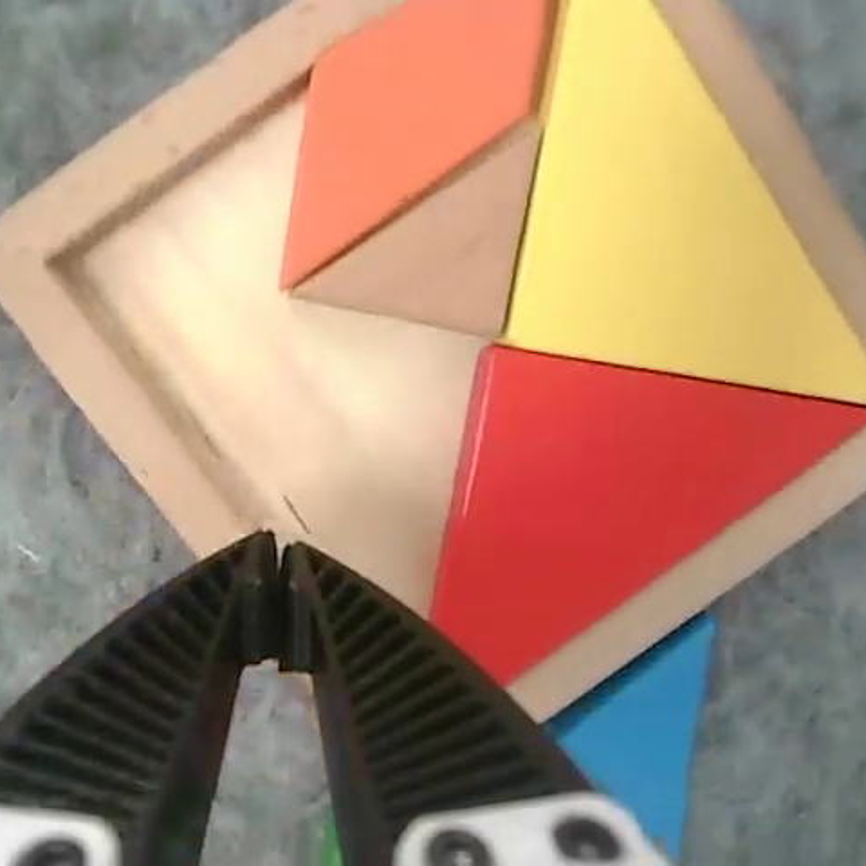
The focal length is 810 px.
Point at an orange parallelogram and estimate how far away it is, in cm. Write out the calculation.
Location: (412, 109)
Opposite edges: (343, 40), (444, 176)
Apparent size = sqrt((444 - 343)**2 + (176 - 40)**2) = 169 px
Physical size ~ 2.7 cm
Distance from the camera = focal length * physical size / apparent size = 810 * 2.7 / 169 = 12.9 cm
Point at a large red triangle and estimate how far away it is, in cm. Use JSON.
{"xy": [610, 477], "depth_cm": 14.0}
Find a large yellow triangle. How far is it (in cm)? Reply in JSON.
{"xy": [664, 217], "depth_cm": 13.6}
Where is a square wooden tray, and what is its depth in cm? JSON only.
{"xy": [132, 352], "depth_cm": 13.9}
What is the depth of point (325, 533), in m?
0.146
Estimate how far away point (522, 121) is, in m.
0.133
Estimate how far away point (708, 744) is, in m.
0.159
